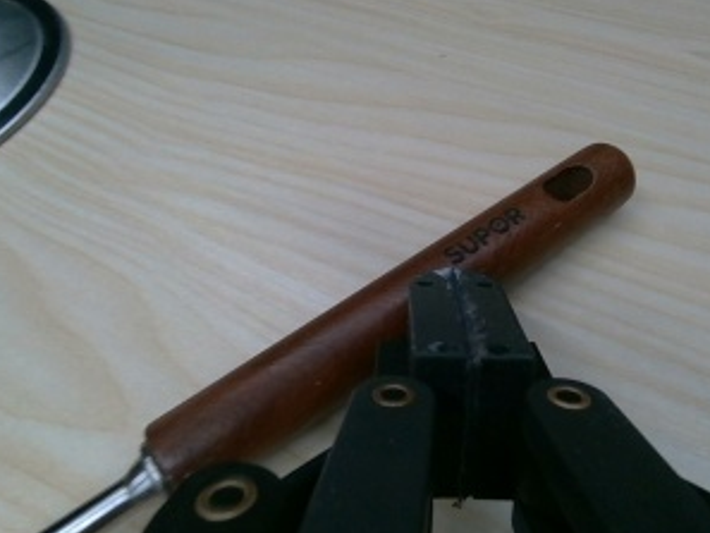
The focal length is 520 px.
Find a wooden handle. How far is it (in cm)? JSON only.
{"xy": [292, 383], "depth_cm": 8.7}
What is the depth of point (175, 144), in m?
0.162
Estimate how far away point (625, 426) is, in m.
0.062
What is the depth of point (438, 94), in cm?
17.1
